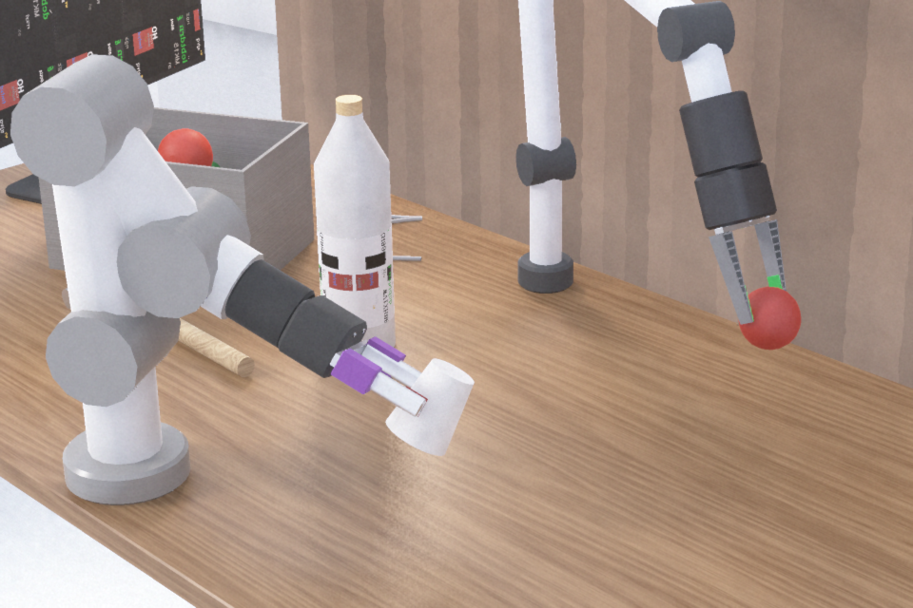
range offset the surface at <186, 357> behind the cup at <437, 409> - 1.4 ft
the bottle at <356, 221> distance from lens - 7.0 ft
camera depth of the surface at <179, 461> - 6.3 ft
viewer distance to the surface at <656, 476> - 6.3 ft
